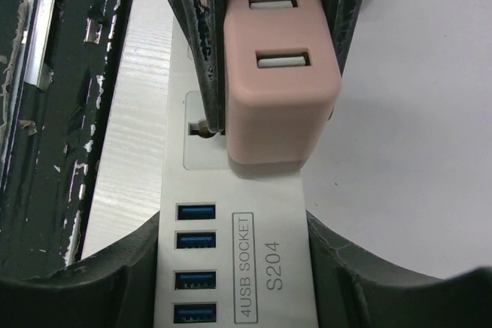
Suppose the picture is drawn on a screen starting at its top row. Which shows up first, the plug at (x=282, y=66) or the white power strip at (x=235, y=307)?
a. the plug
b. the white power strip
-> a
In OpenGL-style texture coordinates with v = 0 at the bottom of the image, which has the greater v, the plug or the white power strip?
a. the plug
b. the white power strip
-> a
